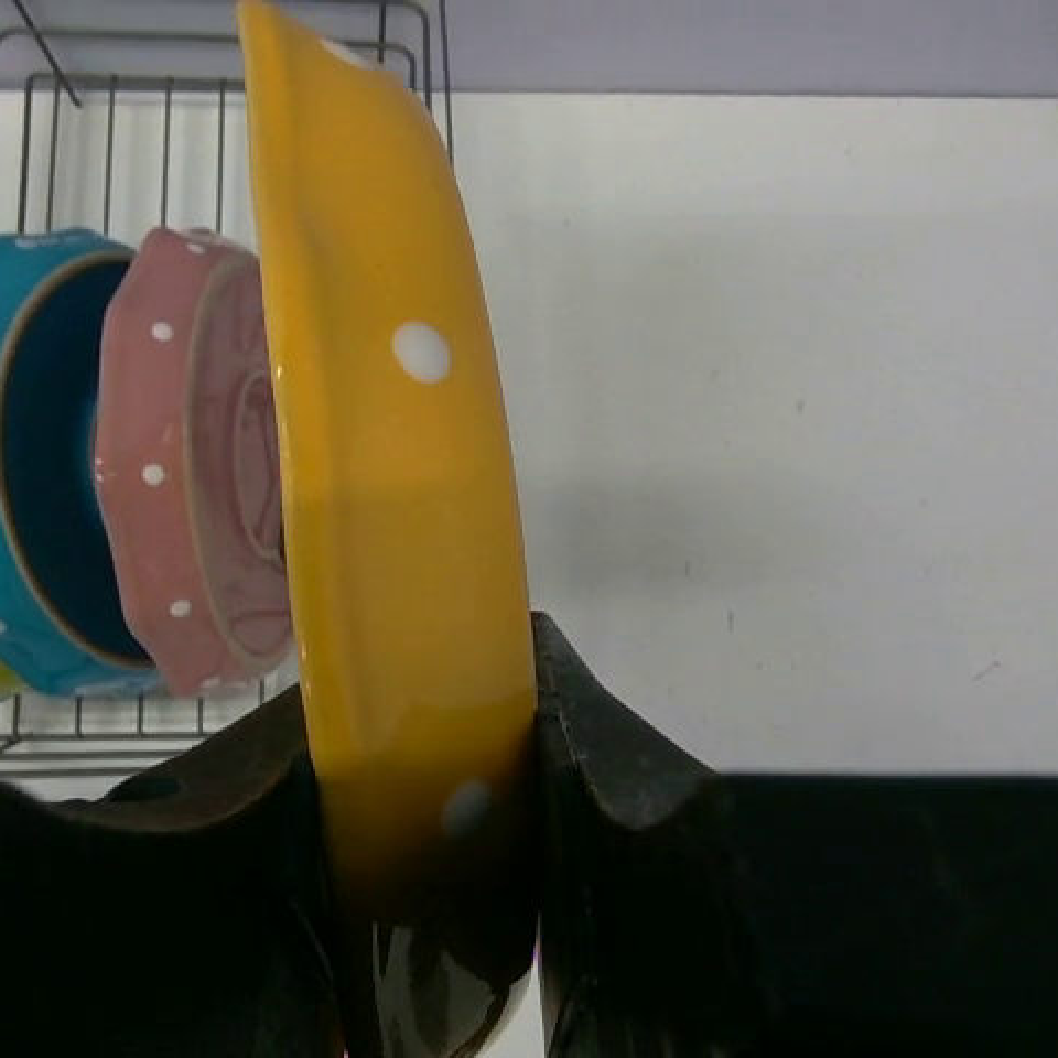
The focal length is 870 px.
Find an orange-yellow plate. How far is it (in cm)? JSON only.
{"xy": [386, 488], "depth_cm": 8.0}
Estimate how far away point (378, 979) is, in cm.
8.7
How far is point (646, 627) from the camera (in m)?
0.475
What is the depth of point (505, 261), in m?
0.504
